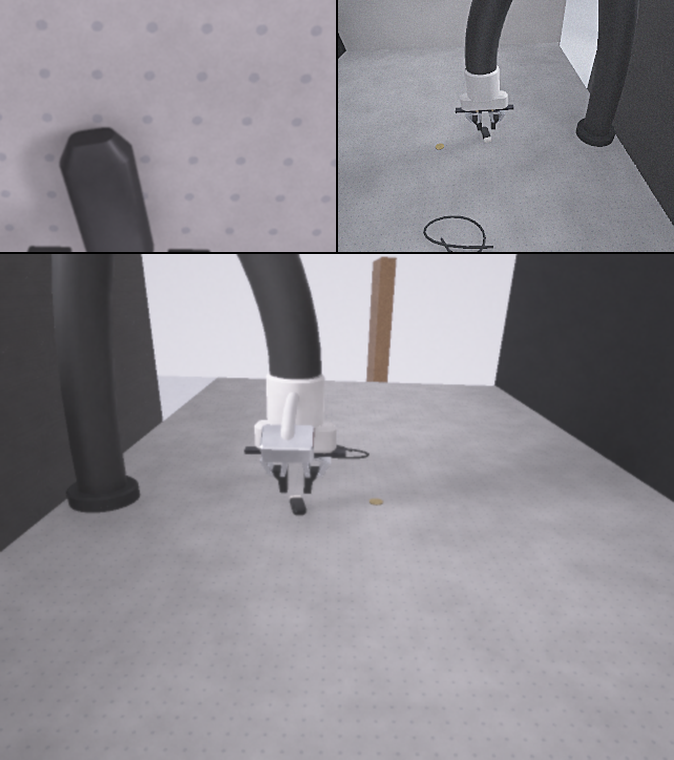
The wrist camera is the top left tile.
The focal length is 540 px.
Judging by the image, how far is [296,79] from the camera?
134 mm

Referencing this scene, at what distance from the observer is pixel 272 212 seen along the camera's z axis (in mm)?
159

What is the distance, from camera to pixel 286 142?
0.476 feet

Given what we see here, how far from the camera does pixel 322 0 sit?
123 millimetres

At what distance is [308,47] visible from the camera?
13.0 centimetres

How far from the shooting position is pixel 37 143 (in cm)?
14.0

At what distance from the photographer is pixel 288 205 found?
0.517ft

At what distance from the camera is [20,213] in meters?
0.15

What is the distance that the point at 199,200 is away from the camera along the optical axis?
15.5cm
